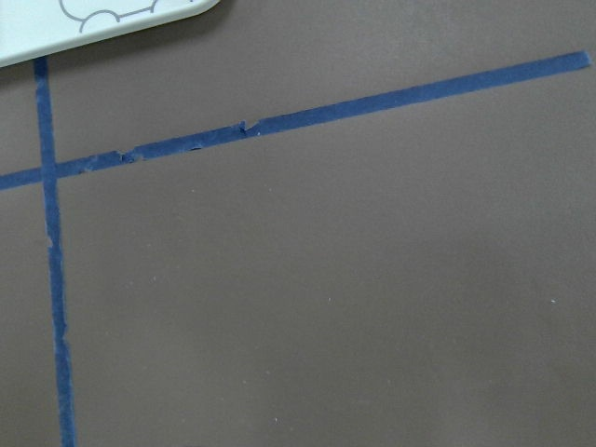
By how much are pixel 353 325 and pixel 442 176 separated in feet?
0.316

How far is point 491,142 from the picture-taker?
9.36 inches

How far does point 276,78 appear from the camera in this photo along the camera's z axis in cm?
26.0

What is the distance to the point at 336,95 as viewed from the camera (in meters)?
0.254

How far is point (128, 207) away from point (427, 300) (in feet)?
0.604

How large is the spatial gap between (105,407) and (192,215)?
0.123 metres

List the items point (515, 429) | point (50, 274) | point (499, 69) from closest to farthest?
point (515, 429), point (499, 69), point (50, 274)

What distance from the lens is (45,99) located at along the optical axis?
28.2cm

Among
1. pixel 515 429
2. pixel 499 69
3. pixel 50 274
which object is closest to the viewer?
pixel 515 429

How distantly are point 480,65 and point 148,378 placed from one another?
0.262 meters

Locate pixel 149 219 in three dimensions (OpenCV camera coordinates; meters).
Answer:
(-0.091, -0.002, 0.261)

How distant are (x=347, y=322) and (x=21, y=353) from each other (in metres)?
0.200

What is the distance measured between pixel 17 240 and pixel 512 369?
0.301 m

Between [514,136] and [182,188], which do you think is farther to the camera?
[182,188]

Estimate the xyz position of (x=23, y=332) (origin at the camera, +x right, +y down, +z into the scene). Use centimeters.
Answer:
(-17.0, 6.8, 26.4)

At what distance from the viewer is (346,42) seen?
25.7cm

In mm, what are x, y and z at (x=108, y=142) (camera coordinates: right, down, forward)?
(-120, -50, 271)

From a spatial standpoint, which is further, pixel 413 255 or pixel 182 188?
pixel 182 188

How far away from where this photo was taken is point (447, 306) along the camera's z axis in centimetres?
23.1

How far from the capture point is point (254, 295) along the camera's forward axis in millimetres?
247

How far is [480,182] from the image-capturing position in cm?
23.6

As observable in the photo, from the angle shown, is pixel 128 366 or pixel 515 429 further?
pixel 128 366

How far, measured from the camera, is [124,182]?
26.7cm
